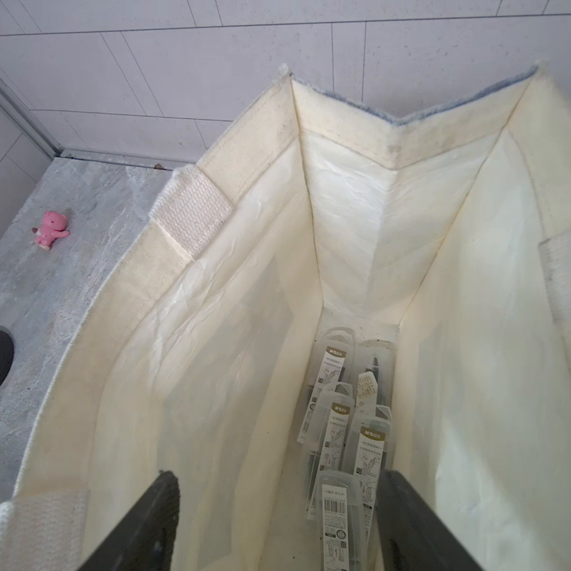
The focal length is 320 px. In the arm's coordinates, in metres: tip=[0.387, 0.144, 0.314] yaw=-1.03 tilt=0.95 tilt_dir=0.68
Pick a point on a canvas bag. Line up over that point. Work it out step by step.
Canvas bag: at (449, 222)
Spot straight below the gripper: (330, 482)
Error right in the picture ~ 0.111 m
Error up in the picture ~ 0.165 m
Picture right, in the arm's axes = (cos(yaw), sin(yaw)) = (cos(-1.03), sin(-1.03)) = (0.515, -0.857)
Picture up, in the arm's axes = (-sin(yaw), cos(yaw)) = (0.857, 0.515)
Move = error right * picture right + error up * picture up = 0.111 * (0.515, -0.857) + 0.165 * (0.857, 0.515) = (0.199, -0.010) m
New position = tip + move = (0.387, 0.144) + (0.199, -0.010) = (0.586, 0.134) m
Distance to move = sqrt(0.199**2 + (-0.010)**2) = 0.199 m
Lined up before moving (within 0.02 m)? 0.199 >= 0.02, so no
